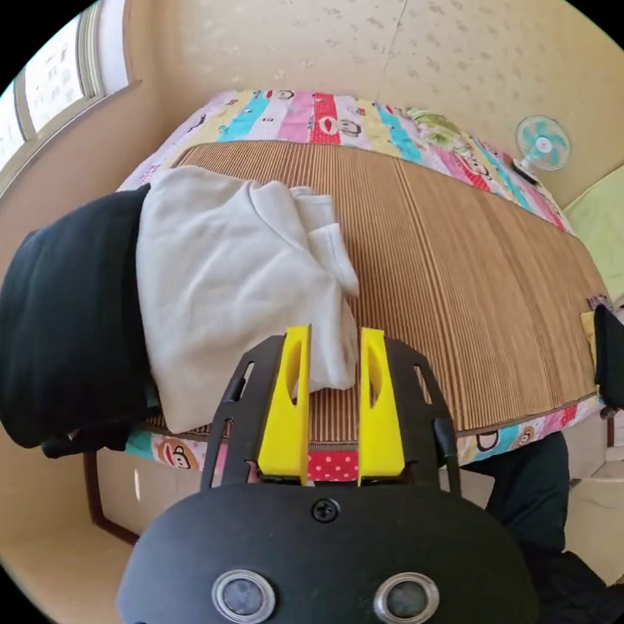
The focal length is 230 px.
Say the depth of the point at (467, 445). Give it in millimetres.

~292 mm.

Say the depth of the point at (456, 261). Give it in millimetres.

~478 mm.

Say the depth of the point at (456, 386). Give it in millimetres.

~334 mm.

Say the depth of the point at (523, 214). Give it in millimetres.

~690 mm.

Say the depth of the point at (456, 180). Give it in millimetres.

~699 mm.

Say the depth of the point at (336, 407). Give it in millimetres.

~310 mm.

